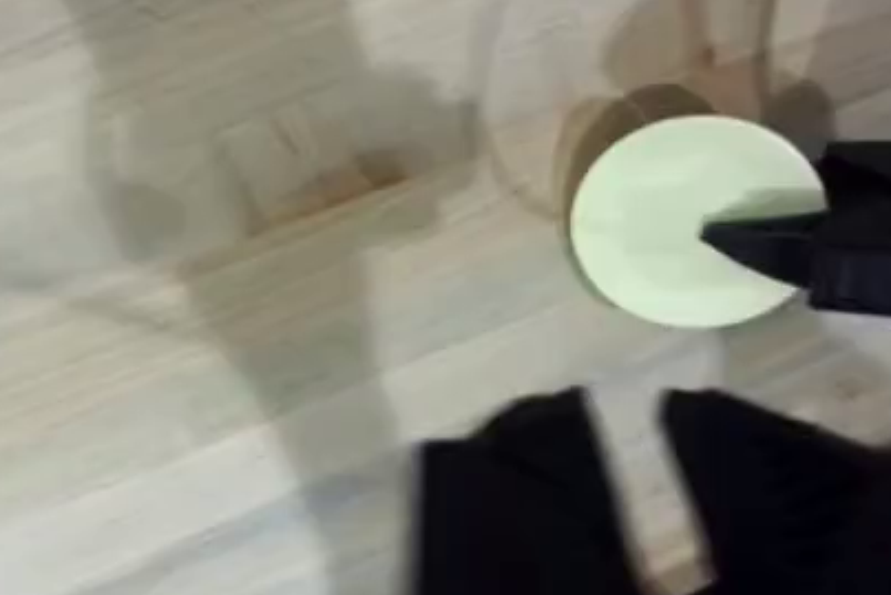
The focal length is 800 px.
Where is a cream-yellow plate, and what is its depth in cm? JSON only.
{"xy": [695, 171], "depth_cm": 37.5}
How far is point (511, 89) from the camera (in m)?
0.364
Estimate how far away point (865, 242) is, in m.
0.342
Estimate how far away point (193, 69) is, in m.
0.314
